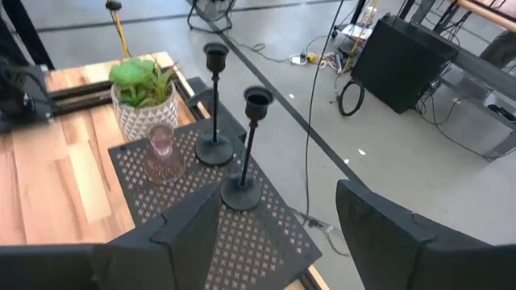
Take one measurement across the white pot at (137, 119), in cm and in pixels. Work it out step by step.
Actual size: about 12.5 cm
Edge pixels: (115, 112), (176, 111)
Apparent size = sqrt((176 - 115)^2 + (112 - 111)^2) = 61 px
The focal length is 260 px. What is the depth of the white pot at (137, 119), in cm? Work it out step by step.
Distance = focal length * actual size / apparent size = 260 * 12.5 / 61 = 53.3 cm
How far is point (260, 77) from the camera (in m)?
2.310
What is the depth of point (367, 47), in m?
2.315
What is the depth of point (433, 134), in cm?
226.4
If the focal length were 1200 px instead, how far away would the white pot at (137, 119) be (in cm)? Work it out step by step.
Distance = focal length * actual size / apparent size = 1200 * 12.5 / 61 = 245.9 cm
